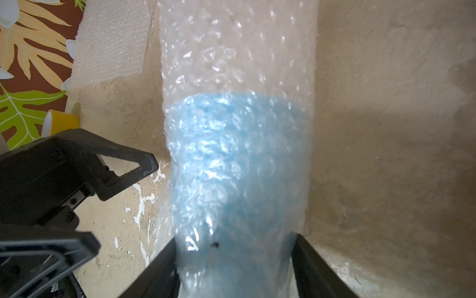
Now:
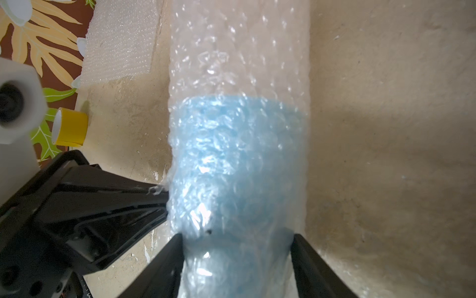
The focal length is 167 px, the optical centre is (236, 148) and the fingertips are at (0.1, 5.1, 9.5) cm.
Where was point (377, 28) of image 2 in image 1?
[352, 27]
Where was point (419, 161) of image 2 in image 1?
[390, 143]
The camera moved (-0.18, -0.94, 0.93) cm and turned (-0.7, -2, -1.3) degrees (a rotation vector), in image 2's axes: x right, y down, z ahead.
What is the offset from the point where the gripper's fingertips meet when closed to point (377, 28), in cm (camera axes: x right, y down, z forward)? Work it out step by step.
Same point in image 1: (352, 27)
Lens distortion: small
Without the rotation = (352, 27) rotated by (0.7, 2, 1.3) degrees = (365, 23)
Parallax in x = 365 − 377 = -12 px
Pixels from centre = 365 − 236 = 129 px
Depth = (focal length × move right − pixels from centre × move ahead) / parallax = (167 × (-0.18) − 129 × 0.93) / (-12) = (-30.06 − 119.97) / (-12) = -150.03 / (-12) = 12.5 cm
Right of the camera ≈ 10.5 cm
Down from the camera ≈ -8.4 cm
Offset = (right, down, depth) − fingertips = (10.5, -8.4, 12.5) − (0.1, 5.1, 9.5) = (10.4, -13.5, 3.0) cm
Between the fingers? no
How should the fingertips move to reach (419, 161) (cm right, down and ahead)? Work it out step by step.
Same point in image 1: (390, 143)
Lens distortion: small
Without the rotation = (390, 143) rotated by (0.7, 2, 1.3) degrees = (401, 144)
Parallax in x = 401 − 419 = -18 px
Pixels from centre = 401 − 236 = 165 px
Depth = (focal length × move right − pixels from centre × move ahead) / parallax = (167 × (-0.18) − 165 × 0.93) / (-18) = (-30.06 − 153.45) / (-18) = -183.51 / (-18) = 10.2 cm
Right of the camera = (x − centre x) × depth / focal length = (419 − 236) × 10.2 / 167 = 11.2 cm
Down from the camera = (y − centre y) × depth / focal length = (161 − 148) × 10.2 / 167 = 0.8 cm
Offset = (right, down, depth) − fingertips = (11.2, 0.8, 10.2) − (0.1, 5.1, 9.5) = (11.1, -4.3, 0.7) cm
Between the fingers? no
